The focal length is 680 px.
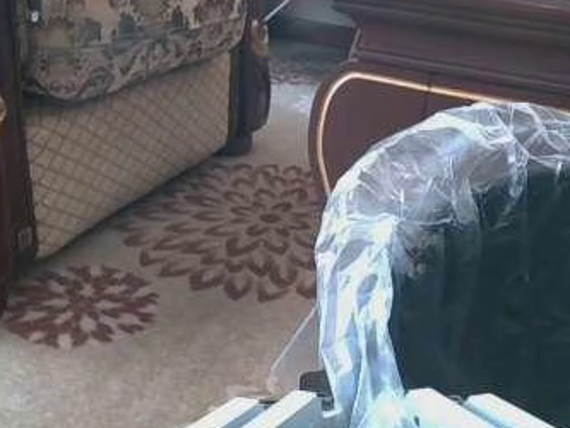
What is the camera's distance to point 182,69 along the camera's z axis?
128.4cm

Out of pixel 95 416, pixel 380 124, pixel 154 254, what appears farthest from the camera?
pixel 154 254

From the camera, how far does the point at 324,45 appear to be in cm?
289.7

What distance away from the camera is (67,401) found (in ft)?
2.718

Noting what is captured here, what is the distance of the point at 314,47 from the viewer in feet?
9.429

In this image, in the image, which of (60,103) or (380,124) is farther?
(60,103)

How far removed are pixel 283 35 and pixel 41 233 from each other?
2.104 metres

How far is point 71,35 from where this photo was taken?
36.03 inches

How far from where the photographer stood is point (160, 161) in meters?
1.301

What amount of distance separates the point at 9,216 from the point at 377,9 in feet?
1.867

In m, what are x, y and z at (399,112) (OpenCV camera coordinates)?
(0.119, -0.105, 0.700)

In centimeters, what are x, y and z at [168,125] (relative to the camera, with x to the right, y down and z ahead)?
(-21.8, -16.5, 128.9)

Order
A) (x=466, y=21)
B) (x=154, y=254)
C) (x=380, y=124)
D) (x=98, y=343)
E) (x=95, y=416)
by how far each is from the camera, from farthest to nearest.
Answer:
(x=154, y=254) → (x=98, y=343) → (x=95, y=416) → (x=380, y=124) → (x=466, y=21)

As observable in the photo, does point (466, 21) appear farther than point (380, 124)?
No

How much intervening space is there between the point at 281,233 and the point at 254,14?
0.526 m

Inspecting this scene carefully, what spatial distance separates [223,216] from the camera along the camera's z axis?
1.328 metres

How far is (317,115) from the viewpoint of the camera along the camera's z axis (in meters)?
0.748

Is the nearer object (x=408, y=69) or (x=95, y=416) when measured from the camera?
(x=408, y=69)

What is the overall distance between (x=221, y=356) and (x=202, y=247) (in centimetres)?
31.4

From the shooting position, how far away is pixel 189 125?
1.361 m

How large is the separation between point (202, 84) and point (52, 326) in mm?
601

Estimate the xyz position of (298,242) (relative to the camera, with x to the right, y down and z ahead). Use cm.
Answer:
(2.6, 5.3, 125.7)

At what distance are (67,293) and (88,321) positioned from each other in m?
0.084
